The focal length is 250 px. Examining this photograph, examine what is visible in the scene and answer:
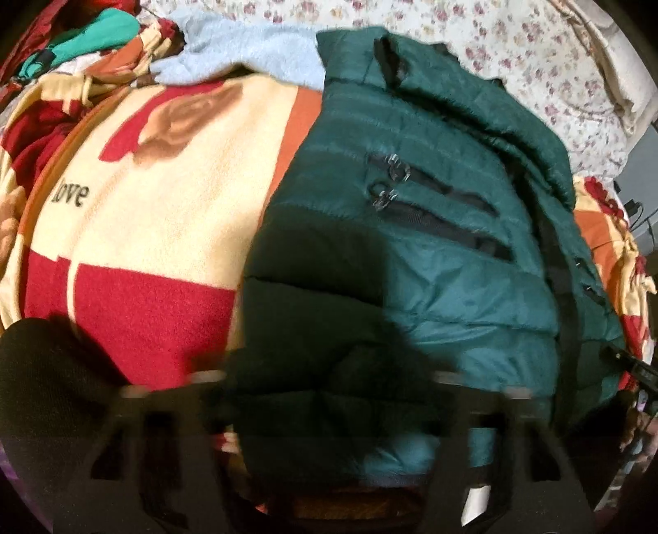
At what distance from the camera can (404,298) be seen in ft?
0.368

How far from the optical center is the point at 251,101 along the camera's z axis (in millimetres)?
179

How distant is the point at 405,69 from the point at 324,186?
18.1cm

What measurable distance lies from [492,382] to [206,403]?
0.131 metres

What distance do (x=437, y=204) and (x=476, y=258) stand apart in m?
0.042

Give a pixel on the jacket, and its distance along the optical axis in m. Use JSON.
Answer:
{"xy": [432, 230], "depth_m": 0.134}

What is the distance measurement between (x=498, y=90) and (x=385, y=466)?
46.0 centimetres

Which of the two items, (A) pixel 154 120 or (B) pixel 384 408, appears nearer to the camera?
(B) pixel 384 408

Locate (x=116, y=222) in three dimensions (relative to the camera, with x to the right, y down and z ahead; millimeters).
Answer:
(-133, -29, 118)

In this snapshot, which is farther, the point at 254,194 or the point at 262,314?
the point at 254,194

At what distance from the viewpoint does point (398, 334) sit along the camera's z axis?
0.105 meters

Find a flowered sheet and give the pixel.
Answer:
(535, 49)

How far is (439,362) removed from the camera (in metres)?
0.103

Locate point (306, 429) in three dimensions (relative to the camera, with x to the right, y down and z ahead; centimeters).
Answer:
(-0.7, 5.7, 7.7)

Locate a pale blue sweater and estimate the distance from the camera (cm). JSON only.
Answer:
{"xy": [243, 58], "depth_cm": 19.6}

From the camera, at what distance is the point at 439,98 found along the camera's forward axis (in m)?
0.195

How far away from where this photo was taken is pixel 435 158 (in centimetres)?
17.2

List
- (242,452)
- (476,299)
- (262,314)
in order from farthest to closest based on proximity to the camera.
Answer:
(476,299), (262,314), (242,452)

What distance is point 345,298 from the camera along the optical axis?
0.105m

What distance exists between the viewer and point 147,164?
0.456ft
